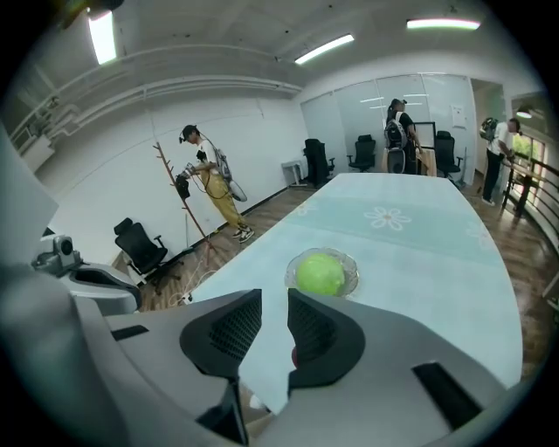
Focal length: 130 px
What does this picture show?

A gripper reaches toward a round green object in a clear dish on a long covered table, with people and black office chairs around the room.

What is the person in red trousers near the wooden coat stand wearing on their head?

The trousers are yellowish, not red; a dark cap

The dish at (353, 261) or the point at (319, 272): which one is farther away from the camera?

It's the dish.

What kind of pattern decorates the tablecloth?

White flowers

